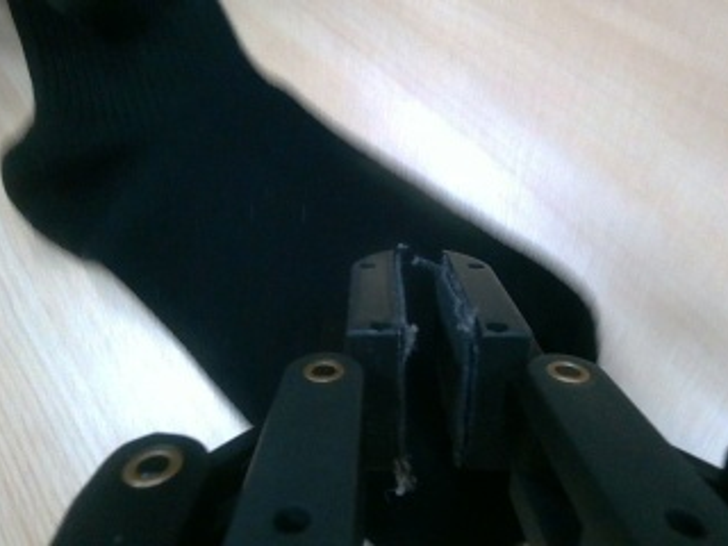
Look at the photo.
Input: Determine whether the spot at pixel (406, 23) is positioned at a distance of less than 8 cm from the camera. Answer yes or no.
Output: No
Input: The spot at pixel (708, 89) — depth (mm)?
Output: 150
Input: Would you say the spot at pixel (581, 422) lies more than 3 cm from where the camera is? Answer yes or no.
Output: Yes
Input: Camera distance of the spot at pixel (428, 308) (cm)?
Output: 11.1
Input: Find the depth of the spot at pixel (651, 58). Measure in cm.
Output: 15.7
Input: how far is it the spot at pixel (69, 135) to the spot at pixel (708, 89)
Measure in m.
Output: 0.204
